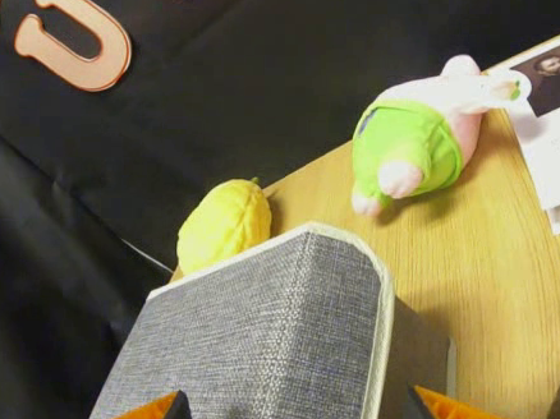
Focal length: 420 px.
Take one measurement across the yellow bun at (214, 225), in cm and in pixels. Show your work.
Real size ≈ 15.0 cm
Endpoints: (178, 243), (266, 201)
Size in pixels = √((266 - 178)² + (243 - 201)²) = 98 px
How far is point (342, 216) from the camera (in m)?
0.541
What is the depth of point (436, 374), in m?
0.248
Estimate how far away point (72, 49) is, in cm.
71.9
